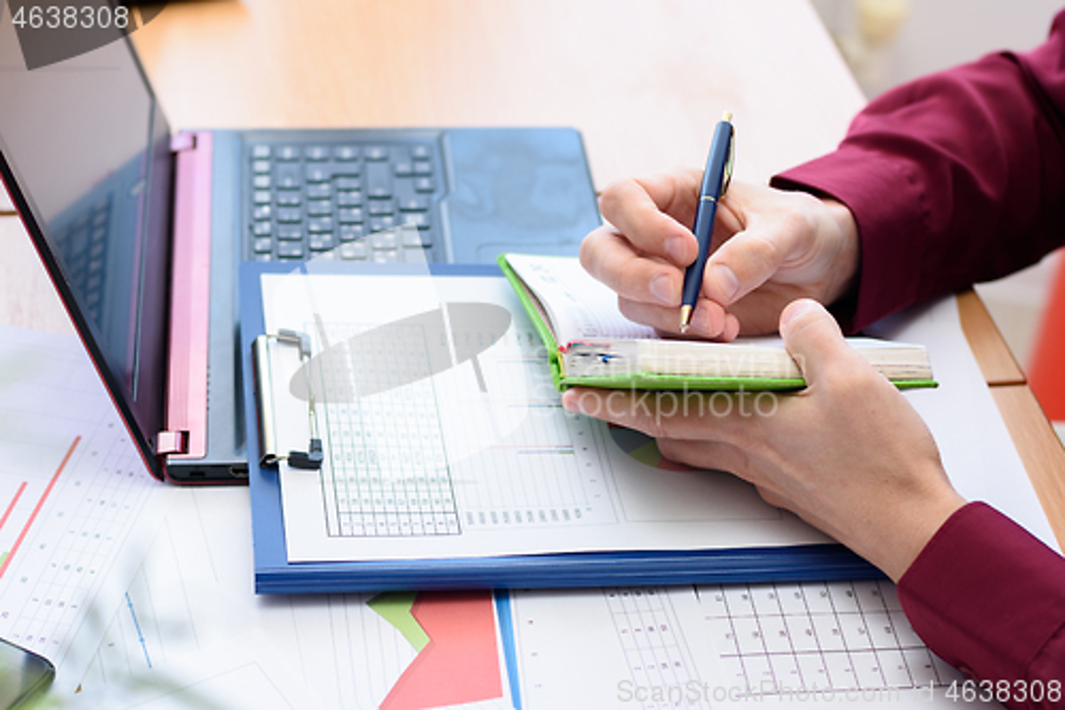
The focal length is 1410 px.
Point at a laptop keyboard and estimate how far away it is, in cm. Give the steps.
Position in the image: (343, 201)
Edges: (250, 201), (435, 203)
Size in the image = √((435 − 250)² + (203 − 201)²) = 185 px
True size ≈ 10.2 cm
Distance = focal length × true size ÷ size in the image = 1410 × 10.2 ÷ 185 = 77.7 cm
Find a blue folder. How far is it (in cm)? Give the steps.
Position in the image: (490, 570)
Edges: (248, 448), (880, 576)
Size in the image = √((880 − 248)² + (576 − 448)²) = 645 px
True size ≈ 27.9 cm
Distance = focal length × true size ÷ size in the image = 1410 × 27.9 ÷ 645 = 61.0 cm
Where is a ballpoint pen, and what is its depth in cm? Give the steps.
Position in the image: (708, 212)
Edges: (682, 331), (729, 114)
Size in the image = √((729 − 682)² + (331 − 114)²) = 222 px
True size ≈ 10.6 cm
Distance = focal length × true size ÷ size in the image = 1410 × 10.6 ÷ 222 = 67.3 cm
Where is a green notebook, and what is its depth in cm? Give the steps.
Position in the image: (652, 357)
Edges: (529, 314), (934, 382)
Size in the image = √((934 − 529)² + (382 − 314)²) = 411 px
True size ≈ 18.0 cm
Distance = focal length × true size ÷ size in the image = 1410 × 18.0 ÷ 411 = 61.8 cm
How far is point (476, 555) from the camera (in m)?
0.608
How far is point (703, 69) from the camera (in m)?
0.950
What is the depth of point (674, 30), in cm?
98.4
